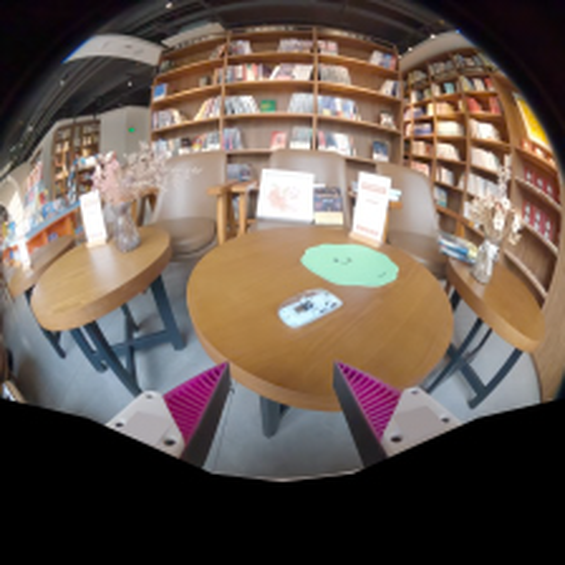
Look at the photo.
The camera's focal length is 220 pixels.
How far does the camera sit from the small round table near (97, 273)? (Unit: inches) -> about 17.2 inches
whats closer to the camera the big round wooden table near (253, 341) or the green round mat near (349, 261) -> the big round wooden table
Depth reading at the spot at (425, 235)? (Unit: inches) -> about 45.3 inches
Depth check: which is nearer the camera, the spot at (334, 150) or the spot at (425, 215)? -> the spot at (425, 215)
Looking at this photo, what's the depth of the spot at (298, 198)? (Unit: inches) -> about 44.7 inches
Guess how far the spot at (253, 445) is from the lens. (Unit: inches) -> about 22.9 inches
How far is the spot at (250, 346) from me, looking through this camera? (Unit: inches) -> about 12.0 inches
